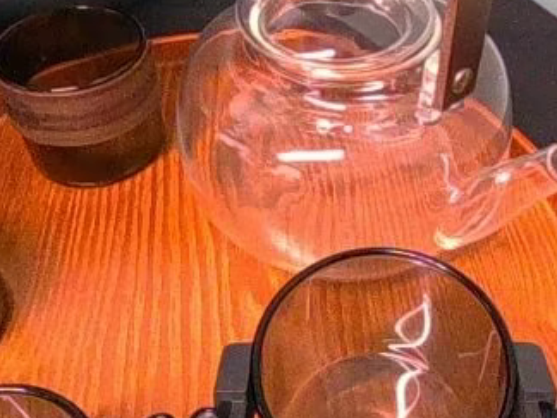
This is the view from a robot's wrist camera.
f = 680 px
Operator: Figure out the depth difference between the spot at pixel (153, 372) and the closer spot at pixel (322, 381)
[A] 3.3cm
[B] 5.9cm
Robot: B
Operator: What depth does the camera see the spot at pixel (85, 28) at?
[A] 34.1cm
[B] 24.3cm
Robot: A
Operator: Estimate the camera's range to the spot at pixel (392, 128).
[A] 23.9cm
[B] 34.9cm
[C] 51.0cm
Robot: A
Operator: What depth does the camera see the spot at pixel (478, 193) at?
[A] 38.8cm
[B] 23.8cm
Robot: B
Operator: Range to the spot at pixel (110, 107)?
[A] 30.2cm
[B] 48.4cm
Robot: A
